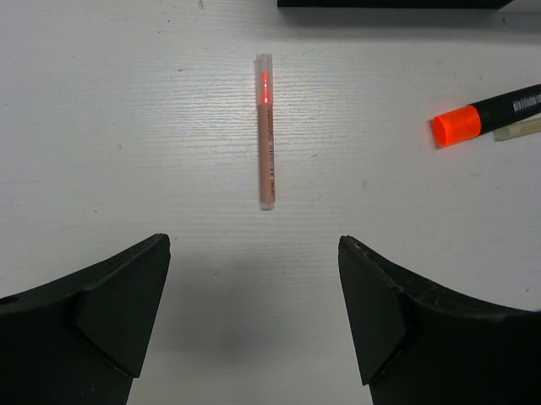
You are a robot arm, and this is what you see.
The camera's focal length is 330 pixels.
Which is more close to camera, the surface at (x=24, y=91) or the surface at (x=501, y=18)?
the surface at (x=24, y=91)
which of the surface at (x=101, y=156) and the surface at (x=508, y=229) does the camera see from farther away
the surface at (x=508, y=229)
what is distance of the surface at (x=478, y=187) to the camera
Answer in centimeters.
28.9 centimeters
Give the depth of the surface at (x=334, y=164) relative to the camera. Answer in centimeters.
27.2 centimeters
